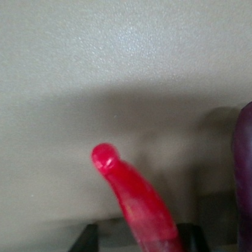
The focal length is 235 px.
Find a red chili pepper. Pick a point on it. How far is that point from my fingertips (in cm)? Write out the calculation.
Where the fingertips would meet: pixel (143, 236), depth ≈ 16.4 cm
Red chili pepper: pixel (138, 211), depth ≈ 11.9 cm
Forward = object depth - fingertip depth = 11.9 - 16.4 = -4.5 cm
Right of the fingertips ≈ 0.0 cm
Down from the fingertips ≈ -3.0 cm
Total distance = √(forward² + right² + down²) = √((-4.5)² + 0.0² + (-3.0)²) = 5.4 cm
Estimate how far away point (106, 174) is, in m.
0.11
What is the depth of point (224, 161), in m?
0.14
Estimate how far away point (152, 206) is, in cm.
12.2
